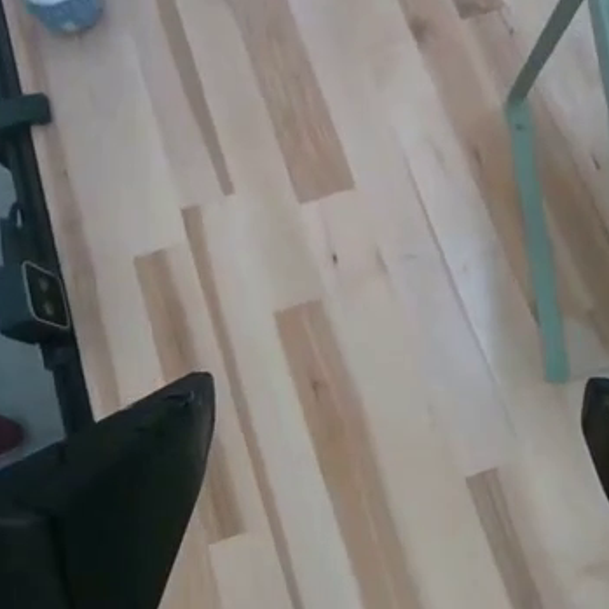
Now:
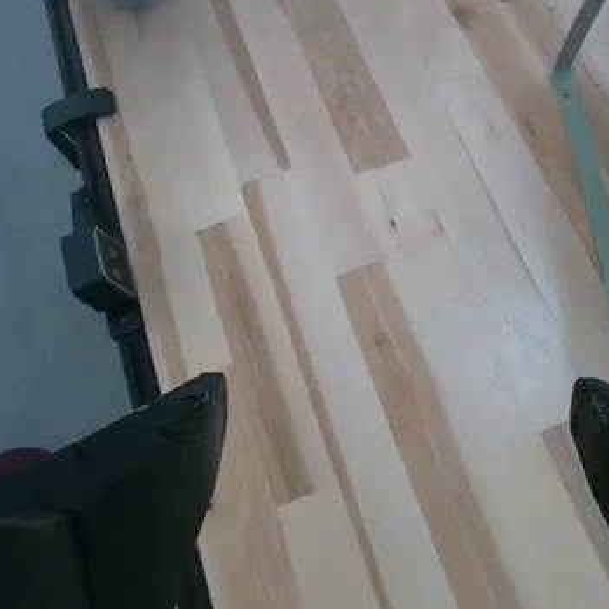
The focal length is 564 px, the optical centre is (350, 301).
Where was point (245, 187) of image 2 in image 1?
[186, 211]
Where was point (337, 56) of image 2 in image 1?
[287, 70]
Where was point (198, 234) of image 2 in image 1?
[136, 261]
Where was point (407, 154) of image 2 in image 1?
[352, 184]
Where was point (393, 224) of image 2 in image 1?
[335, 259]
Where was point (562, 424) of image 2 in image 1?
[487, 471]
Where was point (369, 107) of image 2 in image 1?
[317, 129]
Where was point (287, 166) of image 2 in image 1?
[229, 191]
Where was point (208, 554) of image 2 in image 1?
hidden
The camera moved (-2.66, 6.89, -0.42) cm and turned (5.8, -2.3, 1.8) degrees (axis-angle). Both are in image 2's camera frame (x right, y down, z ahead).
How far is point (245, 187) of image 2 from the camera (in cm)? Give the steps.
Same point in image 1: (186, 211)
Lens distortion: small
With the camera's turn undone = (186, 211) rotated by (-5.8, 2.3, -1.8) degrees = (210, 274)
Parallax in y = 274 - 187 = 87 px
Pixels from centre = 274 - 301 = -27 px
Depth = (focal length * move down - pixels from centre * move ahead) / parallax = (564 * 6.89 - (-27) * (-0.42)) / 87 = (3885.96 - 11.34) / 87 = 3874.62 / 87 = 44.5 cm
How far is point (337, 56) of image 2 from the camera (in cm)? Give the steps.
Same point in image 1: (287, 70)
Lens distortion: small
With the camera's turn undone = (287, 70) rotated by (-5.8, 2.3, -1.8) degrees = (306, 137)
Parallax in y = 137 - 56 = 81 px
Pixels from centre = 137 - 301 = -164 px
Depth = (focal length * move down - pixels from centre * move ahead) / parallax = (564 * 6.89 - (-164) * (-0.42)) / 81 = (3885.96 - 68.88) / 81 = 3817.08 / 81 = 47.1 cm
